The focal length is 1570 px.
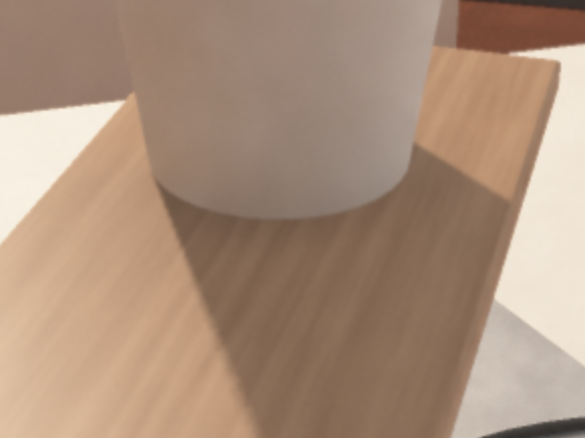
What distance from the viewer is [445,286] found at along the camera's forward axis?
0.268 meters

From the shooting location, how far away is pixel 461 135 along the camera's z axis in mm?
317

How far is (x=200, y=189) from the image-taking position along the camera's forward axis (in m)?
0.289

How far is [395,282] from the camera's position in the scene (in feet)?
0.882

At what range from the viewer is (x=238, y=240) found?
0.281 meters

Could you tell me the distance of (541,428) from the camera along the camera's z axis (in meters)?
0.609
